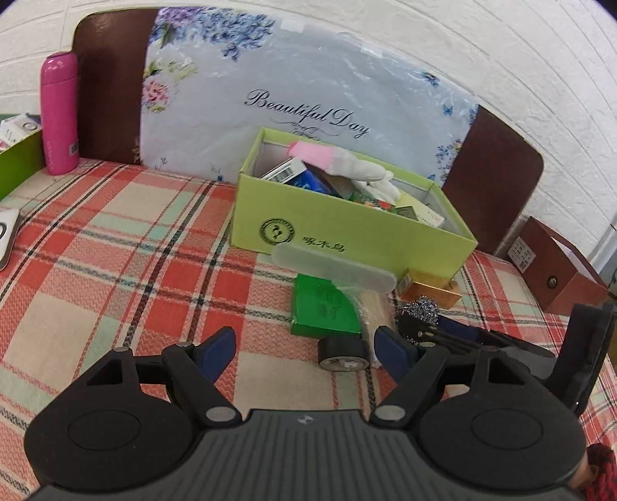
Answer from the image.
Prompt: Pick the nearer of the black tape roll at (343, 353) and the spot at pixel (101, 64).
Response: the black tape roll at (343, 353)

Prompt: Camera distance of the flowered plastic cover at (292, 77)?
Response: ~319 mm

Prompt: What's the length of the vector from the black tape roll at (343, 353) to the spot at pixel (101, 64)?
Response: ~502 mm

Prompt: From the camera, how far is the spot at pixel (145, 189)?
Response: ~336 mm

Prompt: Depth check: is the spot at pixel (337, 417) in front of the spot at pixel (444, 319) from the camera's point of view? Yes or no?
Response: yes

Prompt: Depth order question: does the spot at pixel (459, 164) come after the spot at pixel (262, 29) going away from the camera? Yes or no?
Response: yes

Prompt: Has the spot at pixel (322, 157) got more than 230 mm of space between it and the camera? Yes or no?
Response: yes

